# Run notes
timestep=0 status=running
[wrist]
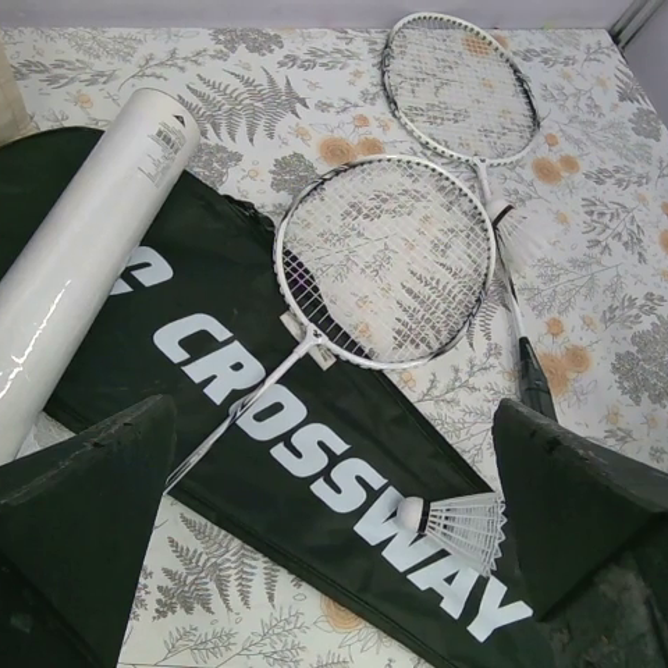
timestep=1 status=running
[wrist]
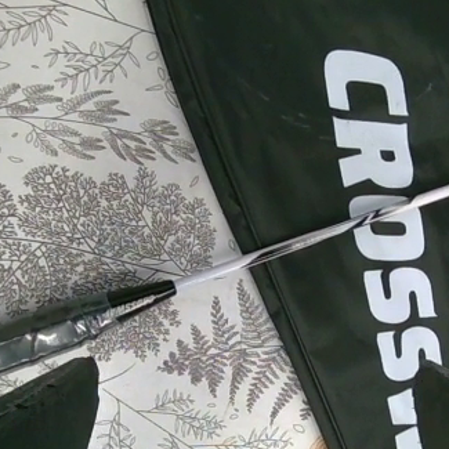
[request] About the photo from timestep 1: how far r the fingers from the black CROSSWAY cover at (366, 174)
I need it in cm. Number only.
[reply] 21.6
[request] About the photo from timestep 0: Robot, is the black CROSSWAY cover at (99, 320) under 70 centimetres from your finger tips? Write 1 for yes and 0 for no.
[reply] 1
